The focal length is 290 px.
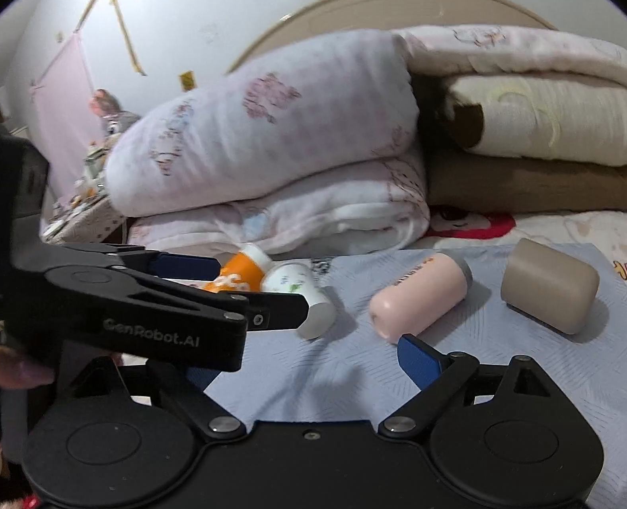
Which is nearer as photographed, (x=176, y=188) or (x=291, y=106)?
(x=291, y=106)

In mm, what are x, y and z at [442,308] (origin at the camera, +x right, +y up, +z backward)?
(132, -54, -279)

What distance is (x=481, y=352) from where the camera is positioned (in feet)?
0.816

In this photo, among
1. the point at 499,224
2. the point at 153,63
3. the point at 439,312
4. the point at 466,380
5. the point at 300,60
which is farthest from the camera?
the point at 153,63

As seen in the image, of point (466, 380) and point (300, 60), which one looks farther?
point (300, 60)

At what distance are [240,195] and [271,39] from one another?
25.29 inches

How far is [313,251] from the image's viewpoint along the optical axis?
480 mm

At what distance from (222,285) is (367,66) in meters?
0.342

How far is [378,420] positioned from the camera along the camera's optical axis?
8.96 inches

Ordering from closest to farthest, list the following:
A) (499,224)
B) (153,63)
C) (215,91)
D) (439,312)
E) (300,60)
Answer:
(439,312)
(300,60)
(215,91)
(499,224)
(153,63)

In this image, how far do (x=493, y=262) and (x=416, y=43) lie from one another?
0.356 metres

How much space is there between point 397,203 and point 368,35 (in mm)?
246

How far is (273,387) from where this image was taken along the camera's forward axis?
0.285 meters

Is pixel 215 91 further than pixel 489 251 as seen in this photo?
Yes

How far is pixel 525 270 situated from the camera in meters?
0.239

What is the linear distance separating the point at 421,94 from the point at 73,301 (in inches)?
23.90

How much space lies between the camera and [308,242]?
1.556 ft

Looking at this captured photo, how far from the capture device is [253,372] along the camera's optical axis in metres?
0.317

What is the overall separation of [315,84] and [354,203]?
0.569 feet

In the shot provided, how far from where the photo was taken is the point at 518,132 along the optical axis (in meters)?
0.353

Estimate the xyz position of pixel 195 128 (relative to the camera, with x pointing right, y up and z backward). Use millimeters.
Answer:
(-186, 204, -417)

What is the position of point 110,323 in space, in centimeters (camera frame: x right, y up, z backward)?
(-6.2, -2.0, -7.3)

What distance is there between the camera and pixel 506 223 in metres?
0.437
